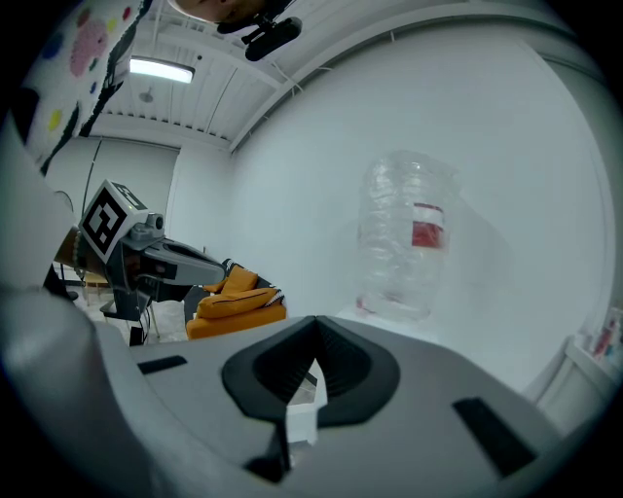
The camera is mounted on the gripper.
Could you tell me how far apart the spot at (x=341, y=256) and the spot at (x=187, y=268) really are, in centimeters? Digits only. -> 68.9
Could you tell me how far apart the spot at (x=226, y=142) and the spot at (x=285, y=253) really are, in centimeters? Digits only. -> 275.2
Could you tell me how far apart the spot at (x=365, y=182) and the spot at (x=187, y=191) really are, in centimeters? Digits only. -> 275.1
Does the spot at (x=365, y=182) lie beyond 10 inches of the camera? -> yes
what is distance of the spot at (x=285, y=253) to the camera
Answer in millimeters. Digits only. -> 1084
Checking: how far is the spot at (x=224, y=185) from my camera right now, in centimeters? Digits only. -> 228.9
